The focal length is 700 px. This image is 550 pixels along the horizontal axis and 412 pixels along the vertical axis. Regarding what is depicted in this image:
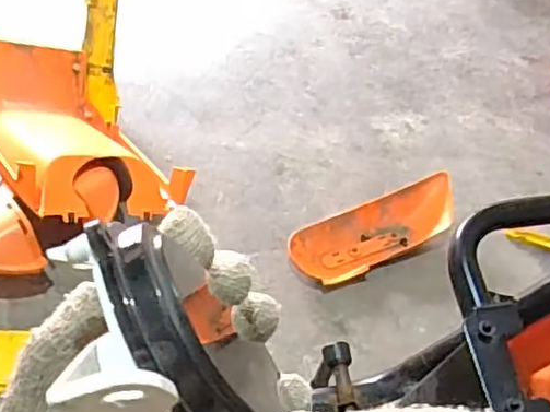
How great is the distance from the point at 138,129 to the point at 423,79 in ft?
2.144

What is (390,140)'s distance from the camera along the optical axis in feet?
4.677

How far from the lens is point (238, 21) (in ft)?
5.434

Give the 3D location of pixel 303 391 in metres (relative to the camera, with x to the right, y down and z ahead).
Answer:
(0.010, 0.067, 0.249)

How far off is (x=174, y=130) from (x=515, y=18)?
974 mm

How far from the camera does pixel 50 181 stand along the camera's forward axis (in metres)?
1.041

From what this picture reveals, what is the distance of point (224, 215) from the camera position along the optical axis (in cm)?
123.9

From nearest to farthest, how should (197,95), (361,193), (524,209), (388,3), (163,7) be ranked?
(524,209) → (361,193) → (197,95) → (163,7) → (388,3)

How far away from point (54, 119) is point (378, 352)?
0.686m

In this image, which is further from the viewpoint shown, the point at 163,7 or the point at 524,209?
the point at 163,7

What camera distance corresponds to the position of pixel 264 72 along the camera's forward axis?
1.548 meters

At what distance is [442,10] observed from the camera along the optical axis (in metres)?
1.792

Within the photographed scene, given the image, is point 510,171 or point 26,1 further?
point 26,1

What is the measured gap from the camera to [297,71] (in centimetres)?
155.7

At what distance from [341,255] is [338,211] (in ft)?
0.310

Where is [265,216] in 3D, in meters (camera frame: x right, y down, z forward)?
(-0.017, 0.020, 1.237)

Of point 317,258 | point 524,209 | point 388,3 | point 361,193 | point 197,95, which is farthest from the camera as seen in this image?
point 388,3

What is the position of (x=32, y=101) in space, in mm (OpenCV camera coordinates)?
(-473, -204, 1372)

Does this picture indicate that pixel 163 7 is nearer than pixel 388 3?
Yes

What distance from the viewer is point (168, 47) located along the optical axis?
1.565 m

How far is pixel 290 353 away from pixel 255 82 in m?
0.692

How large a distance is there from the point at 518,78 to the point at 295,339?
91.6 centimetres

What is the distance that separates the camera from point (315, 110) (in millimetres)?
1467
